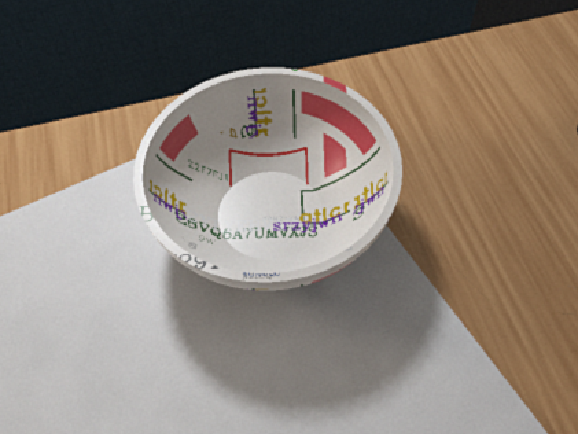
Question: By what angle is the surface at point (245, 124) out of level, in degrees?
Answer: 51

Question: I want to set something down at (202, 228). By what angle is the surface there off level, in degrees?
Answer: 40

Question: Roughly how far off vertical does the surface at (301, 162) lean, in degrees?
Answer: 52

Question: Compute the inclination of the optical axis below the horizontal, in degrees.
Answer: 57

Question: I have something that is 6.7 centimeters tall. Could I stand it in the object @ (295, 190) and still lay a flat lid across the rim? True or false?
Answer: false

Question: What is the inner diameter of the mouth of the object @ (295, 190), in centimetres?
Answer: 10.5

